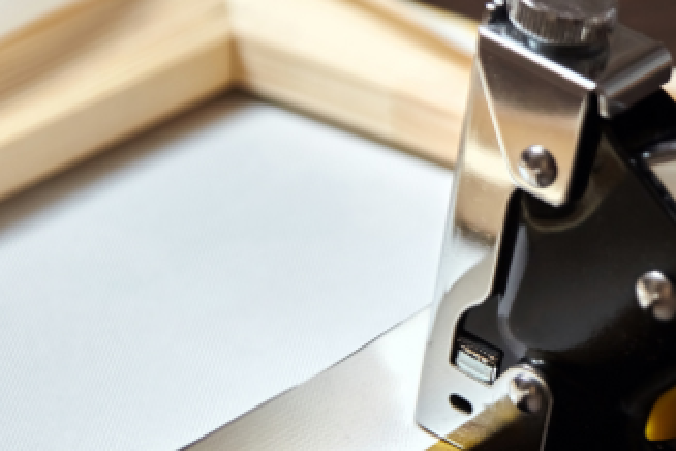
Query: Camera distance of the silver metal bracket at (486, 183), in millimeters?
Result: Approximately 449 millimeters.
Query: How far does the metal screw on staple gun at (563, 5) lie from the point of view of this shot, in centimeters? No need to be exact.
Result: Approximately 43 centimeters.
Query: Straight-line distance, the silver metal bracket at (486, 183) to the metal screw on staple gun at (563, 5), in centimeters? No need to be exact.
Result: Approximately 4 centimeters.
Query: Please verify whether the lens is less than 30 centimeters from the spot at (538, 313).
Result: Nope.
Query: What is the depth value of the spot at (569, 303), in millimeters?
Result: Approximately 449 millimeters.
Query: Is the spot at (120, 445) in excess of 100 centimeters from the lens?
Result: Nope.
